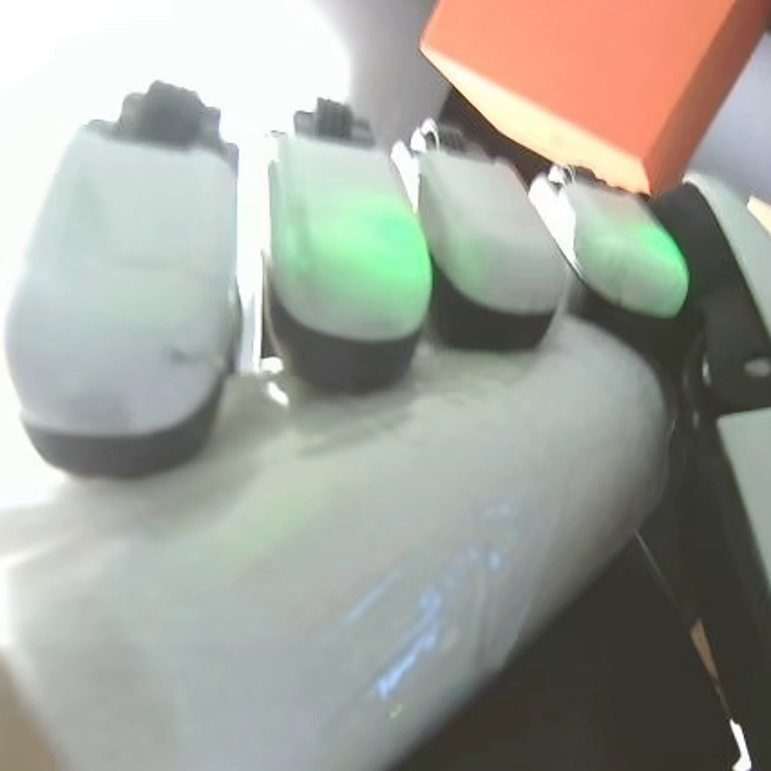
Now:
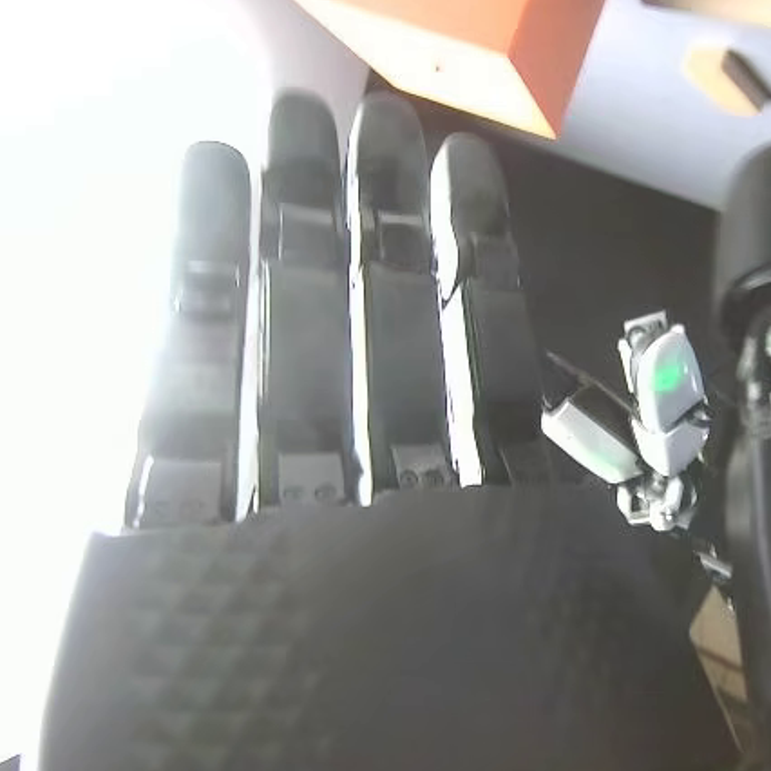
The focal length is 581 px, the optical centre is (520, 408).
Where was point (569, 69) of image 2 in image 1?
[687, 151]
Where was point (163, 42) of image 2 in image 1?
[257, 25]
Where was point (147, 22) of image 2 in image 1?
[244, 4]
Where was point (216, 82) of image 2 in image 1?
[303, 69]
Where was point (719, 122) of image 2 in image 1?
out of view
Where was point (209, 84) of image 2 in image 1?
[296, 70]
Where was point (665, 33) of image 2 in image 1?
out of view
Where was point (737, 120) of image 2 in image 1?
out of view
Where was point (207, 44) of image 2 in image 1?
[301, 30]
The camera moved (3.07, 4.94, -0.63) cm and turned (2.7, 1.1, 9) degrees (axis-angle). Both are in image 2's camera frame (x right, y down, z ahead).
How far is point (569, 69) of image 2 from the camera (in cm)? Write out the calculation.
In image 1: (687, 151)
Lens distortion: small
Without the rotation = (687, 151) rotated by (-2.7, -1.1, -9) degrees = (633, 163)
Shift in y = 163 - 69 = 94 px
Pixels from centre = 163 - 408 = -245 px
Depth = (focal length * move down - pixels from centre * move ahead) / shift = (581 * 4.94 - (-245) * (-0.63)) / 94 = (2870.14 - 154.35) / 94 = 2715.79 / 94 = 28.9 cm
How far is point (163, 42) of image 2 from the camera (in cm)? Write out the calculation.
In image 1: (257, 25)
Lens distortion: too large to triangulate
Estimated depth ~ 38.9 cm
